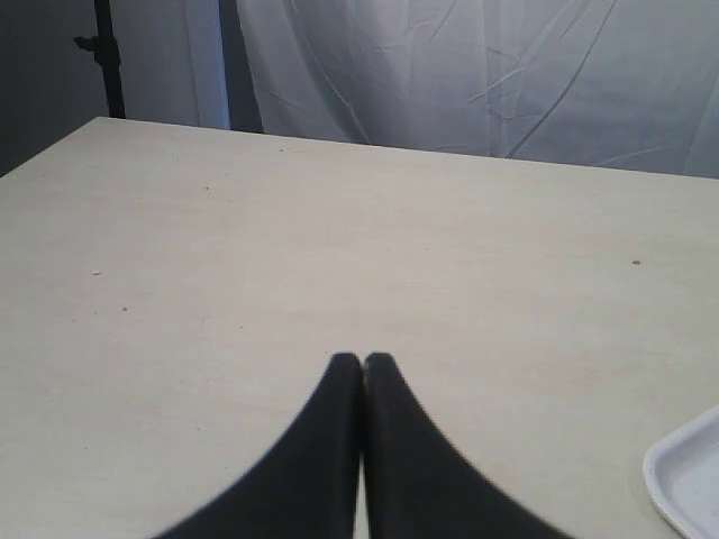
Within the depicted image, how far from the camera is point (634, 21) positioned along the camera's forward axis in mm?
711

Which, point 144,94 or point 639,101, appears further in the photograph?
point 144,94

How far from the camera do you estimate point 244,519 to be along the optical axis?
6.1 centimetres

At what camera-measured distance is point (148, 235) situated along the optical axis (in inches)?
19.17

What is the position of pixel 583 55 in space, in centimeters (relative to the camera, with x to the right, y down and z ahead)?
(30.1, -25.1, 74.1)

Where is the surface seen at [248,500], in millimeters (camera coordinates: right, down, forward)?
(-13, 30, 65)

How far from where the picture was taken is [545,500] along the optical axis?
29.1 centimetres

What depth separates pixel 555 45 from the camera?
0.740m

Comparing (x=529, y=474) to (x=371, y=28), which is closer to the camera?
(x=529, y=474)

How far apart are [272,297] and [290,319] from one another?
0.029 meters

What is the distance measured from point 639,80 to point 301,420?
801 millimetres

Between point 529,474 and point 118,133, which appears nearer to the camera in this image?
point 529,474

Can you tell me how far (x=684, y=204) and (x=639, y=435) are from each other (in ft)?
1.116

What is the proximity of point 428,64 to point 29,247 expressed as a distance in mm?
555

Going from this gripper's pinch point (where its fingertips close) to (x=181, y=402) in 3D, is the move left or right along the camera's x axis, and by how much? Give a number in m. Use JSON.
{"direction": "left", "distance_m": 0.107}

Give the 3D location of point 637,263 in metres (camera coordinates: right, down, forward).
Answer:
(0.244, 0.016, 0.485)

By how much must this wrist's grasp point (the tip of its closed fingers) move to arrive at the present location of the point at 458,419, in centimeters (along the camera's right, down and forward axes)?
(5.9, 7.3, 21.2)

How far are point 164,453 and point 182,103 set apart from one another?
759mm

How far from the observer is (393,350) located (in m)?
0.378

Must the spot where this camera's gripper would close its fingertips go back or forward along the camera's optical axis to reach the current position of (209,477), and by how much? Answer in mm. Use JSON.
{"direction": "forward", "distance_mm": 174}

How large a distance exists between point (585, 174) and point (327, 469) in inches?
24.70

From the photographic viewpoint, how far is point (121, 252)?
18.25 inches

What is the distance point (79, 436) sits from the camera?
0.312m

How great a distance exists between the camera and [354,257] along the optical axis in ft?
1.546

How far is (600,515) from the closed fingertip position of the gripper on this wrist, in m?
0.232

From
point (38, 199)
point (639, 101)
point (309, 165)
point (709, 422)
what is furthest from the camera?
point (639, 101)

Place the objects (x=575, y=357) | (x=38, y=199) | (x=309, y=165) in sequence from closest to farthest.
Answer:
(x=575, y=357) → (x=38, y=199) → (x=309, y=165)
